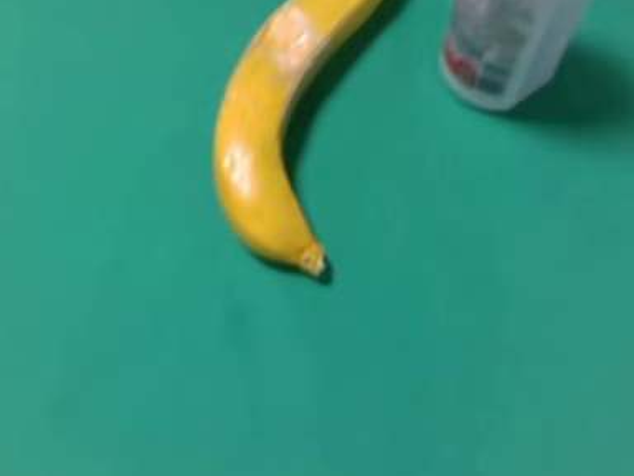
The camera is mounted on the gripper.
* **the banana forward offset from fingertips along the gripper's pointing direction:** 360 mm
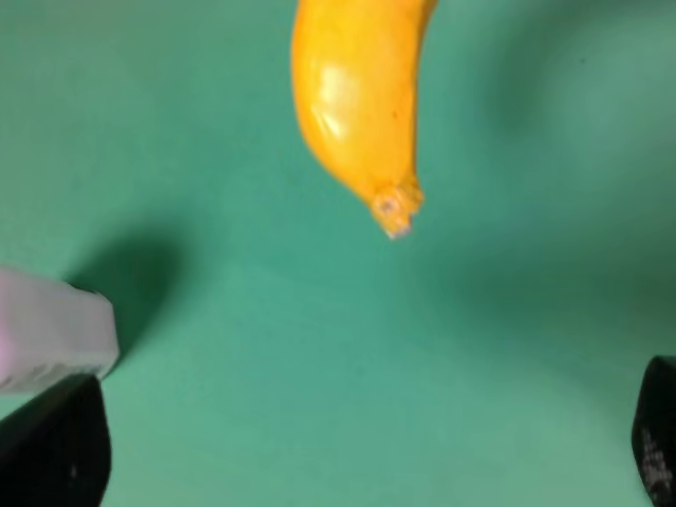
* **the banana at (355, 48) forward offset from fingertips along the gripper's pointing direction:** 47 mm
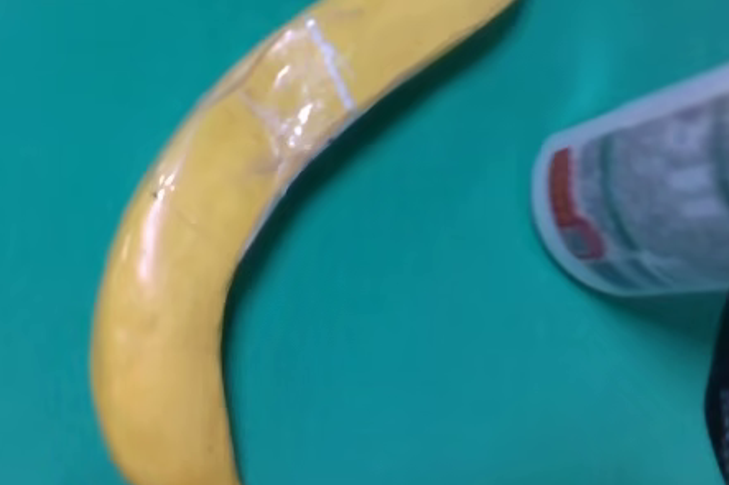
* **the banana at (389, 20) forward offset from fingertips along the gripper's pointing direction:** 143 mm
